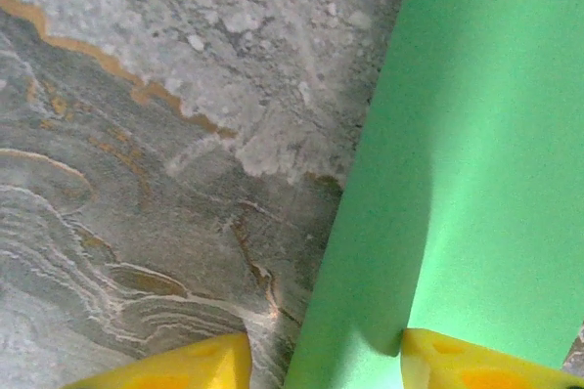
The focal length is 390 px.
Input: the move, not forward, that aims the claw at the green paper seen at <489, 148>, in centimetres? Number only. Use signs: + is left and up.
Output: -3.5, 4.8
Input: What forward advance puts the fingertips level with the green paper seen at <489, 148>, in centimetres? Number only.
Output: 1.1
